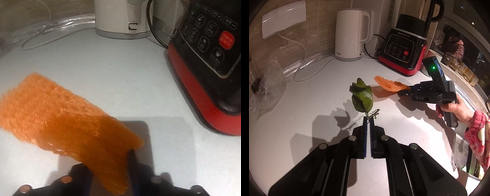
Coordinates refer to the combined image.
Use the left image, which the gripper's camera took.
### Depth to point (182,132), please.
143 mm

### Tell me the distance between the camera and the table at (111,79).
199 mm

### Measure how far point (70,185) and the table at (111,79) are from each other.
156 mm

